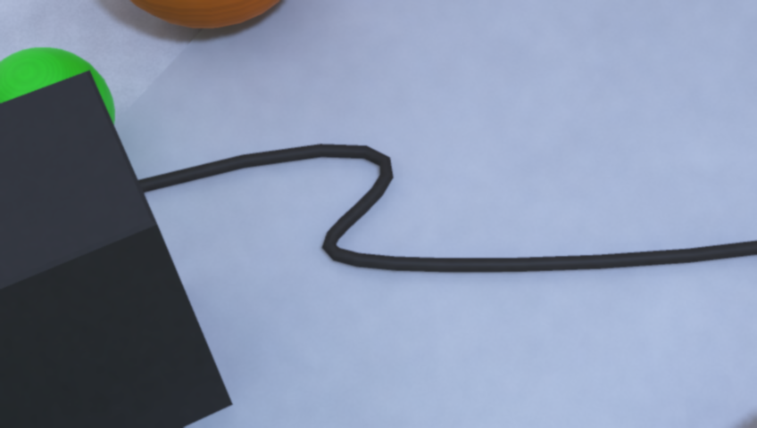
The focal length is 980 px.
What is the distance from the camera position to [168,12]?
12.20 inches

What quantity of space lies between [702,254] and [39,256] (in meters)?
0.189

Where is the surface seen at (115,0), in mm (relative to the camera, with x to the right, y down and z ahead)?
(-93, -76, 349)

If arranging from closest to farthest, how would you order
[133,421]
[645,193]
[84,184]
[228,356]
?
[84,184] < [133,421] < [228,356] < [645,193]

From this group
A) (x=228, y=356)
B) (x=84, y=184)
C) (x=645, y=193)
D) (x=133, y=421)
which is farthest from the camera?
(x=645, y=193)

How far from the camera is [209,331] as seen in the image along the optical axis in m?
0.281

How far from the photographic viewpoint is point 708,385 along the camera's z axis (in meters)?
0.270

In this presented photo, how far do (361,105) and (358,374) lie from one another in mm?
93

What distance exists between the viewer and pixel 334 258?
289mm

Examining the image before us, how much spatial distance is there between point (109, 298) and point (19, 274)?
23 millimetres

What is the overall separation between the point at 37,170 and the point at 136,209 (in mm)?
22

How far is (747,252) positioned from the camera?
28.8 centimetres

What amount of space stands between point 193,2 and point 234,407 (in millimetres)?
124

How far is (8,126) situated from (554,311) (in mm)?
158

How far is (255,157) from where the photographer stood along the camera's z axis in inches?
12.07

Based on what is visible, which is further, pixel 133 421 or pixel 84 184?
pixel 133 421

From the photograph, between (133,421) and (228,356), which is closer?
(133,421)

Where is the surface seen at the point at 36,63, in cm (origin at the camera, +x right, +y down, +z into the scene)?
(-9.8, -4.3, 28.2)

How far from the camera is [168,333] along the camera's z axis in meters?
0.220

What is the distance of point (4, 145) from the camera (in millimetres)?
194

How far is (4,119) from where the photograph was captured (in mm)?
197

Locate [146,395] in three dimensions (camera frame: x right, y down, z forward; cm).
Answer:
(-5.6, 4.4, 24.0)
